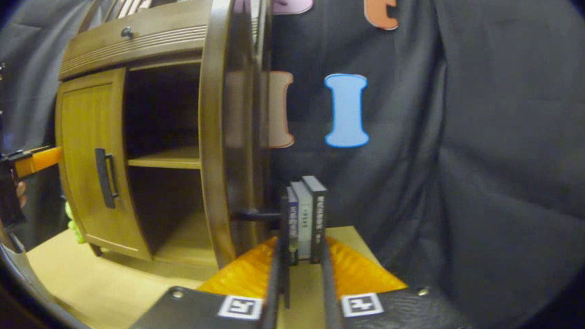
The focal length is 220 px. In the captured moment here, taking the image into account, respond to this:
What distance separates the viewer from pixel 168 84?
537mm

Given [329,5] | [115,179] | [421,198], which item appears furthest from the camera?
[421,198]

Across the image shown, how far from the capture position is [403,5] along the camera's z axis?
2.436 ft

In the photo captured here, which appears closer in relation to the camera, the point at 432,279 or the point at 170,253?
the point at 170,253

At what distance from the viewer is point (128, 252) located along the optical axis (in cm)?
43.0

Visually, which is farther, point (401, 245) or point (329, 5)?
point (401, 245)

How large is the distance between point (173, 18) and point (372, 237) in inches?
50.37

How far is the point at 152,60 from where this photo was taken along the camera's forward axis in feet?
1.06

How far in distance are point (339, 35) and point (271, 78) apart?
14.30 inches

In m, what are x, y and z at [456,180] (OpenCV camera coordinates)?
(0.751, 0.102, 0.798)

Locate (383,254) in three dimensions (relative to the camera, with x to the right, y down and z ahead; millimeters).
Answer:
(522, 606, 1101)

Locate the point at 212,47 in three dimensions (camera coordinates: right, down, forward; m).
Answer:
(-0.046, -0.074, 0.102)

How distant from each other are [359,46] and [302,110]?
42.7cm

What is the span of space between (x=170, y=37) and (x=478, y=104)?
3.570ft

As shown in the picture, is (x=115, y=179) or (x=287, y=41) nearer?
(x=115, y=179)

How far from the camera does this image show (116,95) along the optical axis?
334 mm

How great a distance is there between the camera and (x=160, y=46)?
0.999 feet

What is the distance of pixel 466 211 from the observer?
0.72 m

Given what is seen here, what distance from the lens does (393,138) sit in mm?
914

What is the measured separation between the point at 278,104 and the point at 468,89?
85.9 cm

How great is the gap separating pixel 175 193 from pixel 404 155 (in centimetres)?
99.9

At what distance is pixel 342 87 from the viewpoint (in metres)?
0.84

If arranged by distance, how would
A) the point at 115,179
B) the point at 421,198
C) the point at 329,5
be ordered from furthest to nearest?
1. the point at 421,198
2. the point at 329,5
3. the point at 115,179
